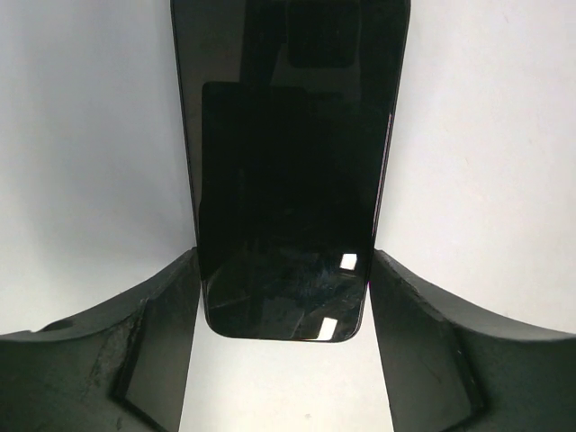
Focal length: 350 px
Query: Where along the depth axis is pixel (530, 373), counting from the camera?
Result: ~5.1 centimetres
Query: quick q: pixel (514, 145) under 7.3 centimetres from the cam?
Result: no
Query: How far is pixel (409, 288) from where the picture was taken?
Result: ~10.2 centimetres
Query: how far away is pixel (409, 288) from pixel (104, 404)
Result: ~8.1 centimetres
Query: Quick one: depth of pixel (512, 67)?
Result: ~13.2 centimetres
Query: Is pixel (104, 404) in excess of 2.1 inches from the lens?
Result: yes
